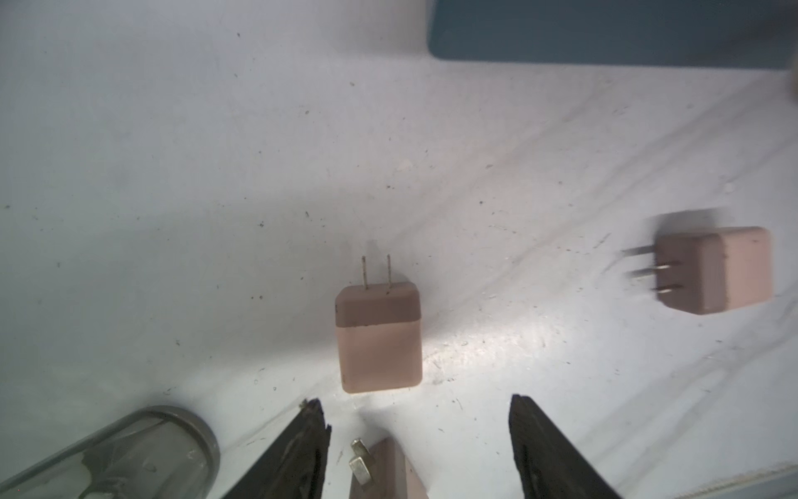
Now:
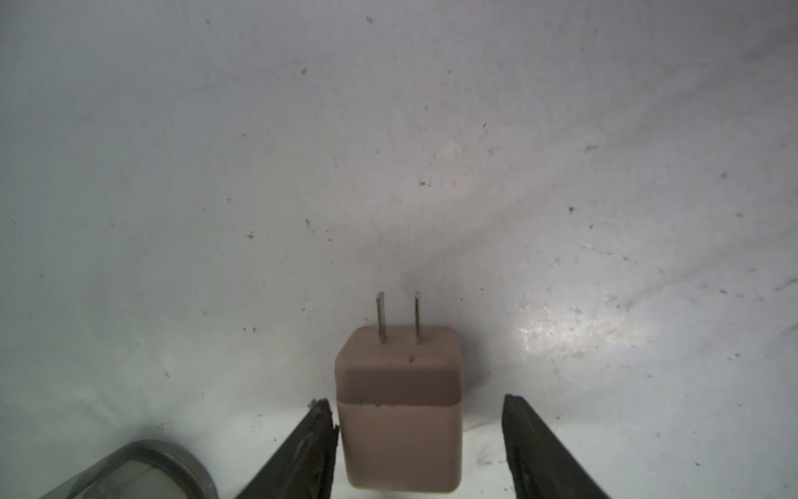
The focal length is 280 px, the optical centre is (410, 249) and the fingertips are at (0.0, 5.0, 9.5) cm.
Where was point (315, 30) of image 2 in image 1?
[315, 87]
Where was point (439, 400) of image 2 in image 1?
[406, 318]
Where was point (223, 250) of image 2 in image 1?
[237, 236]
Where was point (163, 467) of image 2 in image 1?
[175, 420]
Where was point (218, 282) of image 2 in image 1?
[231, 261]
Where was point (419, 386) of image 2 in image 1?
[392, 310]
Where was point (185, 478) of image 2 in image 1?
[193, 430]
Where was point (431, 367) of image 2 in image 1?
[402, 295]
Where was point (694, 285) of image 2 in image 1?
[552, 247]
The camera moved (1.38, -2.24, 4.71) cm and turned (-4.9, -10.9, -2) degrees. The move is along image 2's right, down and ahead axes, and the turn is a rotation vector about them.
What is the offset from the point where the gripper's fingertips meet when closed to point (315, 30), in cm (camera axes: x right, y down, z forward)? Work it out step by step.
In image 1: (315, 87)
Lens distortion: small
Corrected for the turn = (315, 87) rotated by (4.9, 10.9, 2) degrees = (374, 59)
Disparity in x = 374 - 315 = 59 px
Pixels from centre = 374 - 410 = -36 px
Depth = (focal length * move right - pixels from centre * move ahead) / disparity = (280 * 1.38 - (-36) * 4.71) / 59 = (386.4 - (-169.56)) / 59 = 555.96 / 59 = 9.4 cm
Right of the camera ~ -3.2 cm
Down from the camera ~ -6.9 cm
Offset = (right, down, depth) - fingertips = (-3.2, -6.9, 9.4) - (0.0, 5.0, 9.5) = (-3.2, -11.9, -0.1) cm
Between the fingers? no
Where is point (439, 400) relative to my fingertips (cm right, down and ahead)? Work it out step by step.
In image 1: (406, 318)
Lens distortion: small
Corrected for the turn = (406, 318) rotated by (4.9, 10.9, 2) degrees = (457, 295)
Disparity in y = 295 - 400 = -105 px
Pixels from centre = 295 - 249 = 46 px
Depth = (focal length * move down - pixels from centre * move ahead) / disparity = (280 * (-2.24) - 46 * 4.71) / (-105) = (-627.2 - 216.66) / (-105) = -843.86 / (-105) = 8.0 cm
Right of the camera ~ 0.8 cm
Down from the camera ~ 4.1 cm
Offset = (right, down, depth) - fingertips = (0.8, 4.1, 8.0) - (0.0, 5.0, 9.5) = (0.8, -0.9, -1.5) cm
Between the fingers? maybe
